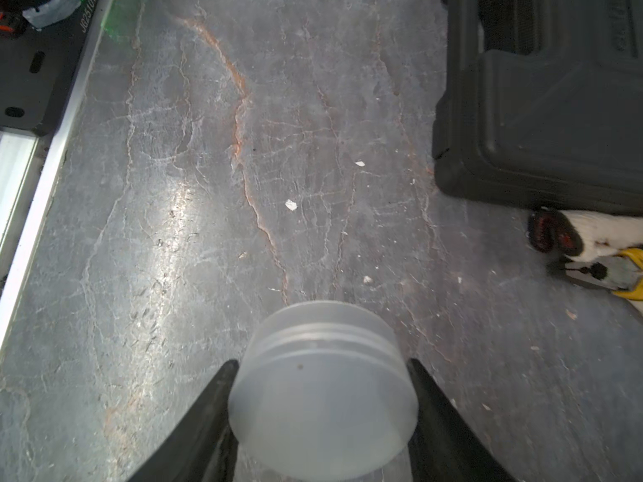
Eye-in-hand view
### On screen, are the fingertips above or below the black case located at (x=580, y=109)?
below

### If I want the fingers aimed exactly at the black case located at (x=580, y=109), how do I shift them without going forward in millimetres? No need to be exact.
right by 149mm; up by 70mm

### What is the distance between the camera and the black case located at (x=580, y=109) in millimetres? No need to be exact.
about 165mm

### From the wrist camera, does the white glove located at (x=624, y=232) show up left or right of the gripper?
right

